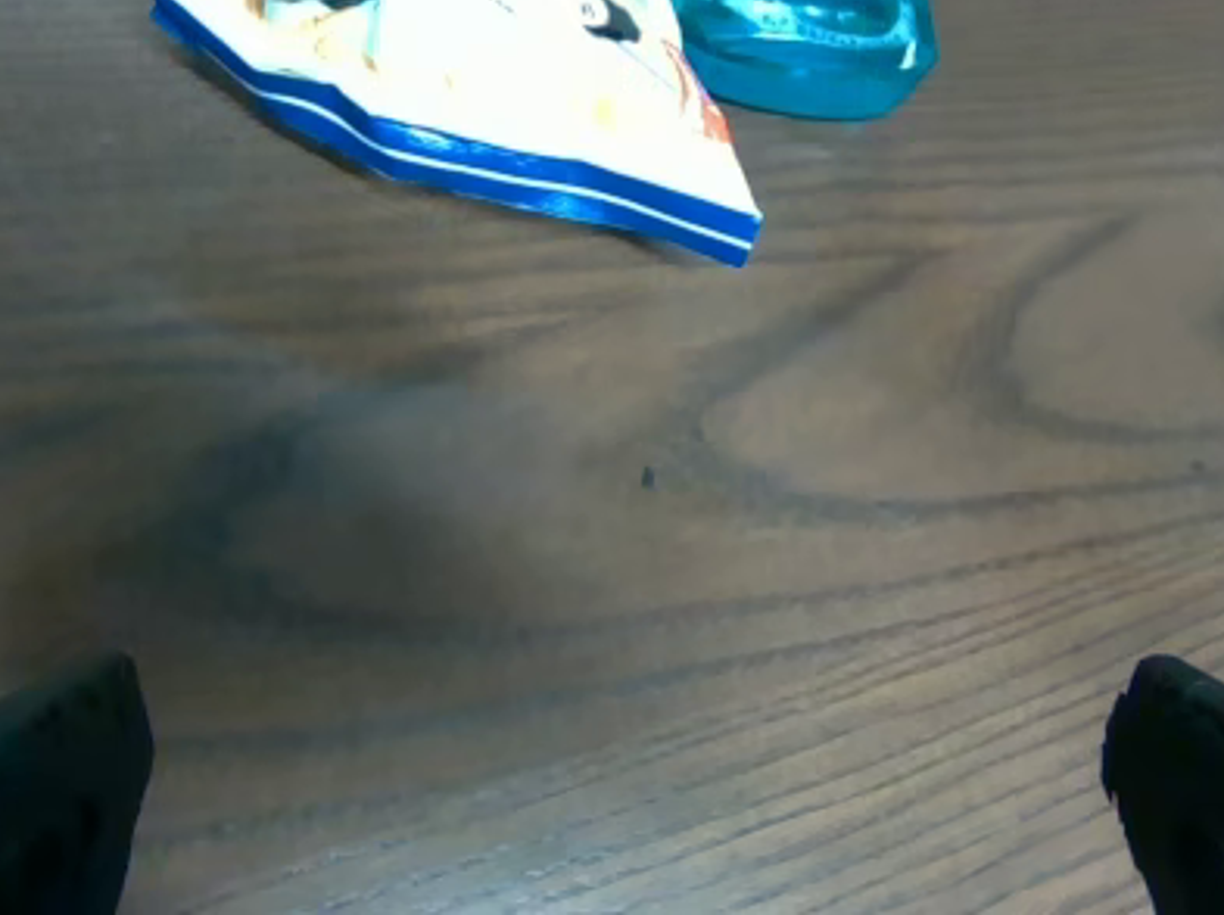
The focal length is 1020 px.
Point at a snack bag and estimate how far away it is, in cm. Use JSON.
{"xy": [468, 60], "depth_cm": 21.6}
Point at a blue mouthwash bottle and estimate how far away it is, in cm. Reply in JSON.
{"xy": [798, 1], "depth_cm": 26.7}
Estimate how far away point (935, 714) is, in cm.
23.7
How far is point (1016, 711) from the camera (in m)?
0.244
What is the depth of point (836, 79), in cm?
27.5
